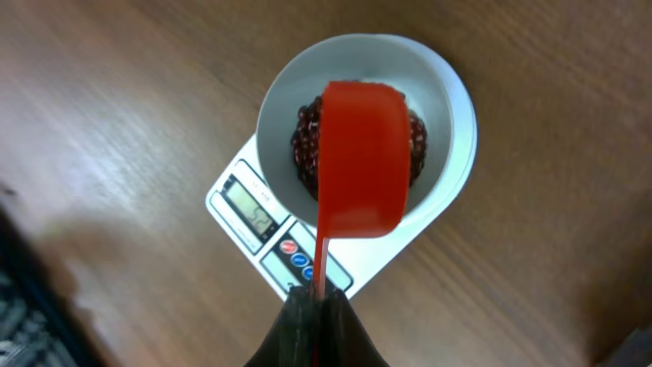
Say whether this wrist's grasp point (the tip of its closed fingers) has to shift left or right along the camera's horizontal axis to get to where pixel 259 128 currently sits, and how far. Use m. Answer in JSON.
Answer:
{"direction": "left", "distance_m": 0.041}

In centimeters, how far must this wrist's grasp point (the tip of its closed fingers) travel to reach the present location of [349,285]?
17.1

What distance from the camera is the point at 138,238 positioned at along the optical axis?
0.346 metres

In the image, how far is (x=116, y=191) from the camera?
35.7 centimetres

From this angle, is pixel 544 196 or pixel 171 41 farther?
pixel 171 41

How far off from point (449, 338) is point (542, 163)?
15.0 centimetres

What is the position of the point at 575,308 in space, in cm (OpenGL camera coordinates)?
(17.8, -8.9, -23.2)

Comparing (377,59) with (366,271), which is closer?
(377,59)

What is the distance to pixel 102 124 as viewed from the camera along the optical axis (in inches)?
14.47

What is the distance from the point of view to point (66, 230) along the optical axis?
0.377 meters

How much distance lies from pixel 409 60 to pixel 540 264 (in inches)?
6.92

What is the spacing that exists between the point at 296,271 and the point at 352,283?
0.159 ft

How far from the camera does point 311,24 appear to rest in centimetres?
30.0

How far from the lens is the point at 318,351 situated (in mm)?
75

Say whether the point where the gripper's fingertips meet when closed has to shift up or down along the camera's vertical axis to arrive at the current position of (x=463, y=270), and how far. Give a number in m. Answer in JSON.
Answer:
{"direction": "down", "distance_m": 0.033}

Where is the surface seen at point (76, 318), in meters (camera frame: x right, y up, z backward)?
(-0.277, -0.152, -0.368)

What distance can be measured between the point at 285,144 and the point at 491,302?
19.3cm

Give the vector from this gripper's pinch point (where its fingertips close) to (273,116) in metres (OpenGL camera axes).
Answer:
(-0.033, 0.079, -0.127)

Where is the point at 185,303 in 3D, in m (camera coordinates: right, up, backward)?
(-0.136, -0.119, -0.326)

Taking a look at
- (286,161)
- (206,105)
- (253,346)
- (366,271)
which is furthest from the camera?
(206,105)

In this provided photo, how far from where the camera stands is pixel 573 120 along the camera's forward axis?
0.238 metres

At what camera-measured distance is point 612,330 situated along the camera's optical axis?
22.6 cm

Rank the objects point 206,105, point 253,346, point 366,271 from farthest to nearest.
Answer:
point 206,105
point 253,346
point 366,271

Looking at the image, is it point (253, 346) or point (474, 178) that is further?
point (253, 346)

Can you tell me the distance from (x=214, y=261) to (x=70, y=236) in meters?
0.193

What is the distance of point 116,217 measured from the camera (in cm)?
35.6

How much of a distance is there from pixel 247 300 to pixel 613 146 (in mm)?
315
